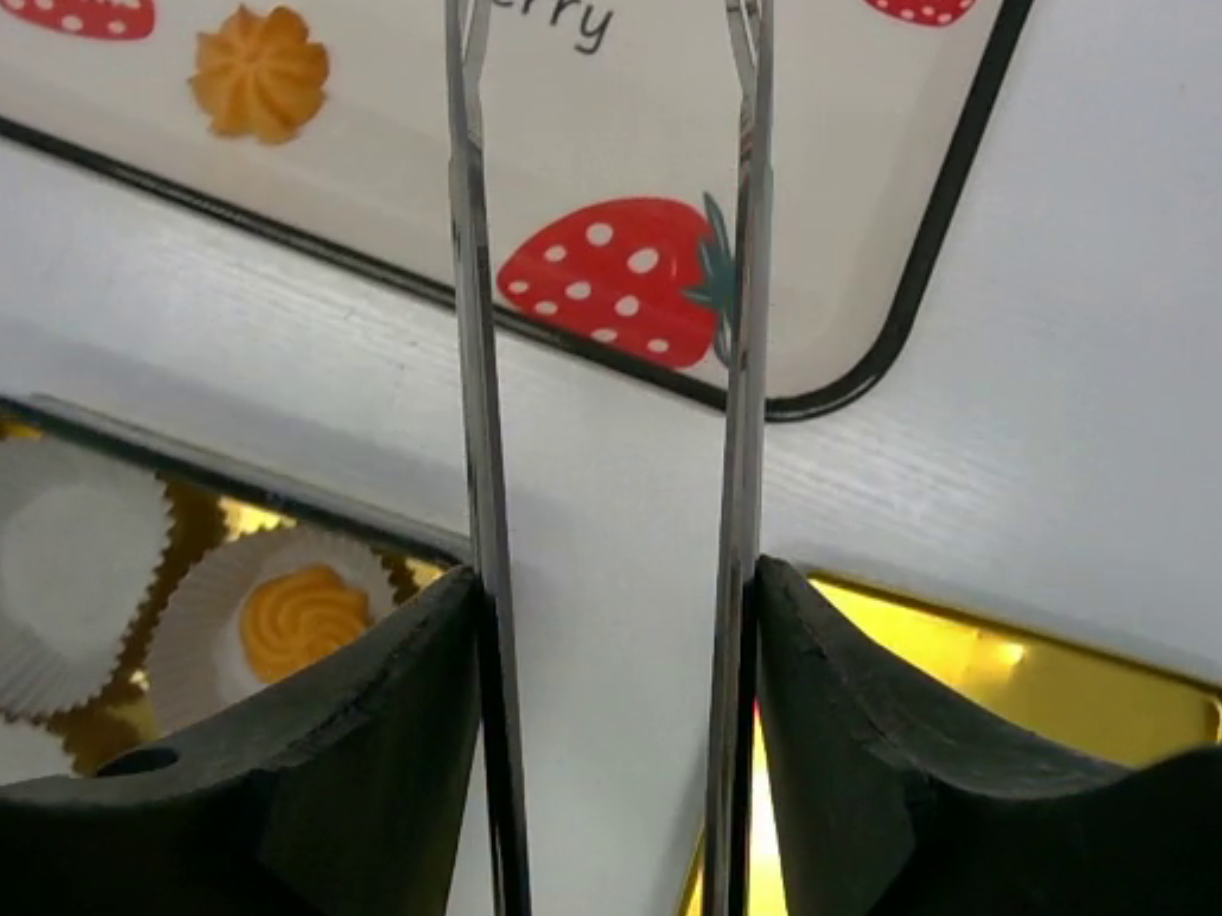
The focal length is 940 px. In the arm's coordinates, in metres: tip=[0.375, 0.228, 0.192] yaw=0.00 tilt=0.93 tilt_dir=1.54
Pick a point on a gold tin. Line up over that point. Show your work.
Gold tin: pixel (1125, 710)
Where the gripper would land: (616, 547)
Error right in the picture ≈ 0.172 m
Error up in the picture ≈ -0.058 m
Picture right, in the arm's axes = (cos(yaw), sin(yaw)) = (cos(0.00), sin(0.00)) = (1.000, 0.000)
Picture up, in the arm's axes = (-sin(yaw), cos(yaw)) = (0.000, 1.000)
Move = error right · picture right + error up · picture up = 0.172 · (1.000, 0.000) + (-0.058) · (0.000, 1.000) = (0.172, -0.058) m
New position = tip + move = (0.375, 0.228) + (0.172, -0.058) = (0.547, 0.170) m
Length of the move = √(0.172² + (-0.058)²) = 0.182 m
Lined up before moving (within 0.02 m)? 0.182 ≥ 0.02, so no
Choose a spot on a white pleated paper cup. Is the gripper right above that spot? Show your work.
White pleated paper cup: pixel (27, 556)
Where the gripper would land: (616, 547)
Error right in the picture ≈ -0.186 m
Error up in the picture ≈ -0.001 m
Picture right, in the arm's axes = (cos(yaw), sin(yaw)) = (cos(0.00), sin(0.00)) = (1.000, 0.000)
Picture up, in the arm's axes = (-sin(yaw), cos(yaw)) = (0.000, 1.000)
Move = error right · picture right + error up · picture up = -0.186 · (1.000, 0.000) + (-0.001) · (0.000, 1.000) = (-0.186, -0.001) m
New position = tip + move = (0.375, 0.228) + (-0.186, -0.001) = (0.189, 0.227) m
Length of the move = √((-0.186)² + (-0.001)²) = 0.186 m
Lined up (within 0.02 m)? 0.186 ≥ 0.02, so no
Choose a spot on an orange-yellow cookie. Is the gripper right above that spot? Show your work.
Orange-yellow cookie: pixel (259, 70)
Where the gripper would land: (616, 547)
Error right in the picture ≈ -0.113 m
Error up in the picture ≈ 0.154 m
Picture right, in the arm's axes = (cos(yaw), sin(yaw)) = (cos(0.00), sin(0.00)) = (1.000, 0.000)
Picture up, in the arm's axes = (-sin(yaw), cos(yaw)) = (0.000, 1.000)
Move = error right · picture right + error up · picture up = -0.113 · (1.000, 0.000) + 0.154 · (0.000, 1.000) = (-0.113, 0.154) m
New position = tip + move = (0.375, 0.228) + (-0.113, 0.154) = (0.262, 0.382) m
Length of the move = √((-0.113)² + 0.154²) = 0.191 m
Lined up (within 0.02 m)? 0.191 ≥ 0.02, so no
